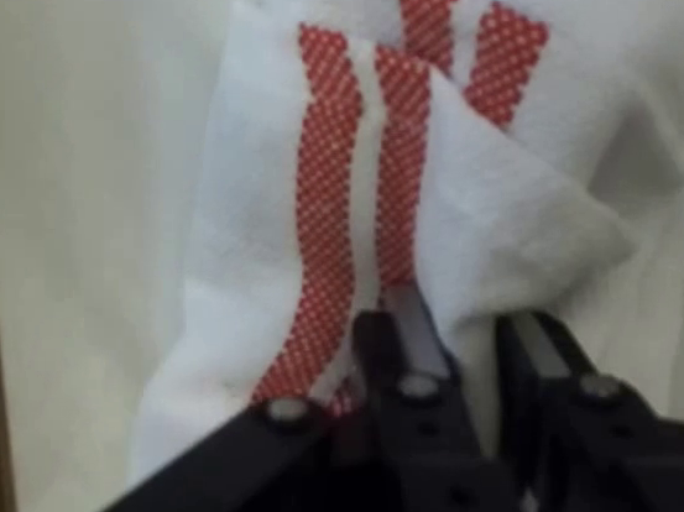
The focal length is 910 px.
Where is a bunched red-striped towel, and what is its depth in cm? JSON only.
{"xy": [344, 162], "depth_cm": 15.5}
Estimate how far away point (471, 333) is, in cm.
15.0
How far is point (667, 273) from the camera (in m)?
0.171
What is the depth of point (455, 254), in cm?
14.6
